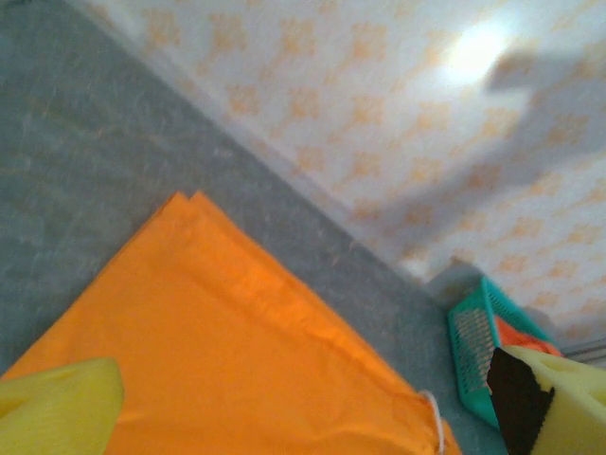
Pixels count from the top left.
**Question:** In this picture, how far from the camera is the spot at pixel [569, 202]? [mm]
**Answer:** 604

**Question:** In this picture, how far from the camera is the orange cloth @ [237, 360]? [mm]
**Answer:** 360

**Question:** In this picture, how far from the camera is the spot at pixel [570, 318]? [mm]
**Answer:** 801

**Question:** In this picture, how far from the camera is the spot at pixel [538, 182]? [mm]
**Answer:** 588

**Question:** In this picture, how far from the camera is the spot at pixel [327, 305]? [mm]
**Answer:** 528

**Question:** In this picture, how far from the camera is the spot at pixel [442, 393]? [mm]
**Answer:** 627

